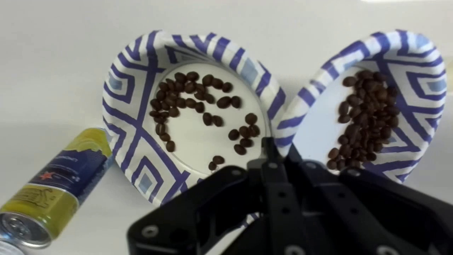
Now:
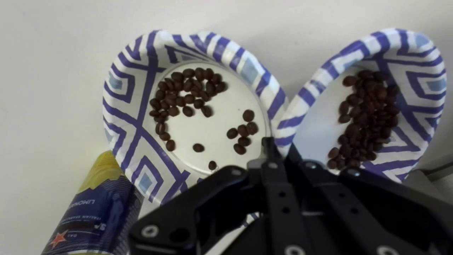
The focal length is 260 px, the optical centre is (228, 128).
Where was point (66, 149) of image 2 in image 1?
[63, 113]
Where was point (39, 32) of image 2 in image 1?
[90, 39]
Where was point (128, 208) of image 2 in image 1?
[96, 173]
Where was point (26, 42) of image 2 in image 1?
[77, 40]
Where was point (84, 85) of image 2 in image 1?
[101, 81]
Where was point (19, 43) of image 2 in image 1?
[72, 39]
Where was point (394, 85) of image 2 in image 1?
moved
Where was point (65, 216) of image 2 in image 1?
[52, 162]
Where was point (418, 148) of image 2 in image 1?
moved
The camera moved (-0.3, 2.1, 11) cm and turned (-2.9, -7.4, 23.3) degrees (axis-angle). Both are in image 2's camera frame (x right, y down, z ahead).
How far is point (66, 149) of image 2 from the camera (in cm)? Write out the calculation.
Same point in image 1: (63, 113)
Lens distortion: small
With the camera's turn undone = (63, 113) rotated by (2.9, 7.4, -23.3) degrees = (111, 157)
Shift in x = 111 - 66 = 45 px
Pixels from centre = 111 - 228 = -117 px
Depth = (focal length * move right - pixels from centre * move ahead) / shift = (260 * (-0.3) - (-117) * 11) / 45 = (-78 - (-1287)) / 45 = 1209 / 45 = 26.9 cm
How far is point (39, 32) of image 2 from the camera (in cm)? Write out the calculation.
Same point in image 1: (90, 39)
Lens distortion: small
With the camera's turn undone = (90, 39) rotated by (2.9, 7.4, -23.3) degrees = (104, 83)
Shift in x = 104 - 39 = 65 px
Pixels from centre = 104 - 228 = -124 px
Depth = (focal length * move right - pixels from centre * move ahead) / shift = (260 * (-0.3) - (-124) * 11) / 65 = (-78 - (-1364)) / 65 = 1286 / 65 = 19.8 cm
